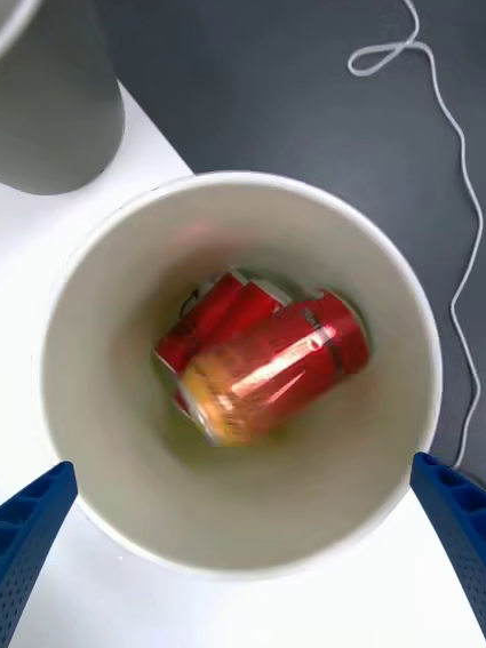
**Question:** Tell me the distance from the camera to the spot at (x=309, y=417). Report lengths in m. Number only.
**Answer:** 0.355

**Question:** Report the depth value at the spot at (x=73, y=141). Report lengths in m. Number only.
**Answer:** 0.372

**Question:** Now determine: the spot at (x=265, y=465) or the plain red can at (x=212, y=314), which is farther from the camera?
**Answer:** plain red can at (x=212, y=314)

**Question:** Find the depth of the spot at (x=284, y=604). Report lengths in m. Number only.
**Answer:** 0.453

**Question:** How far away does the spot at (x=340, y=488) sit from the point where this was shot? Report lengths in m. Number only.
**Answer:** 0.264

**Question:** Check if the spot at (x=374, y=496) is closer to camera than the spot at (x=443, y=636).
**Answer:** Yes

